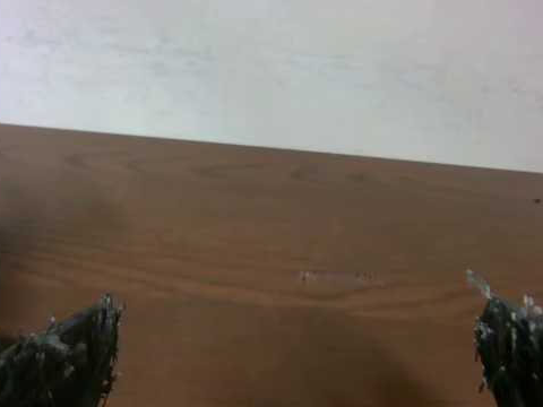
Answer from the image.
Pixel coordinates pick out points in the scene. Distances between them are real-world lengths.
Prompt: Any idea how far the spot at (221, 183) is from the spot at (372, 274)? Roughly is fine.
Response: 24 centimetres

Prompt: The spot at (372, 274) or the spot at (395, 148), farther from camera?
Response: It's the spot at (395, 148).

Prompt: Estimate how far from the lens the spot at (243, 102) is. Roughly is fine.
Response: It's roughly 59 centimetres from the lens.

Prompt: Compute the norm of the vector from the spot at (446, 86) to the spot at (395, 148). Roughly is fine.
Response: Looks like 12 centimetres.

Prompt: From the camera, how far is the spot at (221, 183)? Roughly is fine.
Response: Close to 51 centimetres.

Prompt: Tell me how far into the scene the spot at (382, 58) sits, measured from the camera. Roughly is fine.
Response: I'd estimate 54 centimetres.

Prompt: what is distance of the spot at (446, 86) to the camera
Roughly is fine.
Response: The camera is 55 centimetres from the spot at (446, 86).

